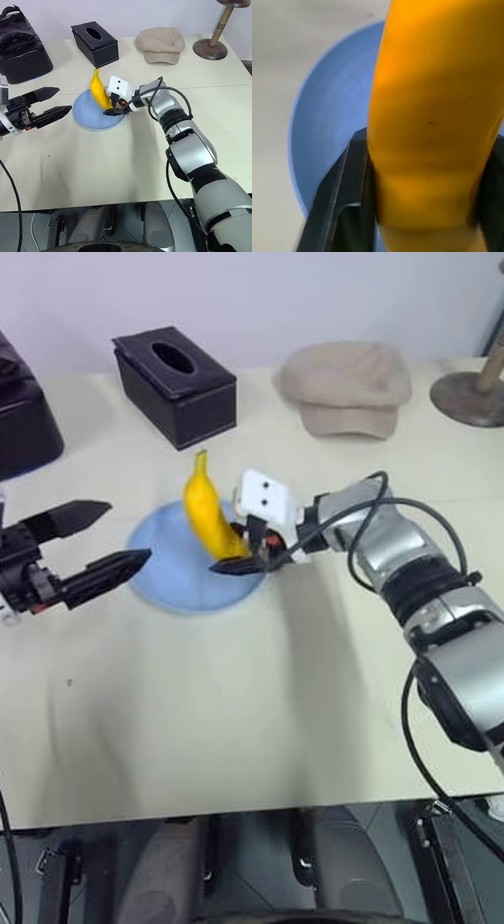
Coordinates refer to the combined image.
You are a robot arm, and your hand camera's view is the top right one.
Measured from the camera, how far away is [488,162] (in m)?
0.066

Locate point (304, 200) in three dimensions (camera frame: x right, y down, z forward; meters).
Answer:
(-0.040, 0.040, 0.129)

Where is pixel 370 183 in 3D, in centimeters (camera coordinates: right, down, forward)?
(-0.2, 1.6, 6.6)

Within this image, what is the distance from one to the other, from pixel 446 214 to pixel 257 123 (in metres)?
0.153

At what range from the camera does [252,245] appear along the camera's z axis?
13.6 centimetres

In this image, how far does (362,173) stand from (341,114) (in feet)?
0.376

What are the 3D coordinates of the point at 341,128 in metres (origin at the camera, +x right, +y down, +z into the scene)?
(-0.026, 0.001, 0.168)

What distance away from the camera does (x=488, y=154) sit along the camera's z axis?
6.3 cm

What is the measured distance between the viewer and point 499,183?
6.1 cm

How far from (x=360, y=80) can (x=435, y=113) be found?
0.142 metres

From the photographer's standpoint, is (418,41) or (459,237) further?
(459,237)

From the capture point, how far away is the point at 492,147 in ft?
0.208

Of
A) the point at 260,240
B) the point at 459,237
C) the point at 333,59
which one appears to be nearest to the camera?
the point at 459,237

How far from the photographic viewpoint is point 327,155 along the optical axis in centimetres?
15.5

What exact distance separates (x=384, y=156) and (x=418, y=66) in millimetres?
24

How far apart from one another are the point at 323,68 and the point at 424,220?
139 mm

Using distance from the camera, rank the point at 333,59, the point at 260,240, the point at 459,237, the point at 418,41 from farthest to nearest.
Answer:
the point at 333,59 → the point at 260,240 → the point at 459,237 → the point at 418,41

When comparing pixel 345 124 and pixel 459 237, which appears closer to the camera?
pixel 459 237

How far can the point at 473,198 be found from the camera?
0.222 feet

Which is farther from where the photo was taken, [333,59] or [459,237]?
[333,59]

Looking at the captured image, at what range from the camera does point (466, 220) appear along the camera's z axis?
71 millimetres

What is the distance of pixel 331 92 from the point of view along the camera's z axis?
0.583 ft
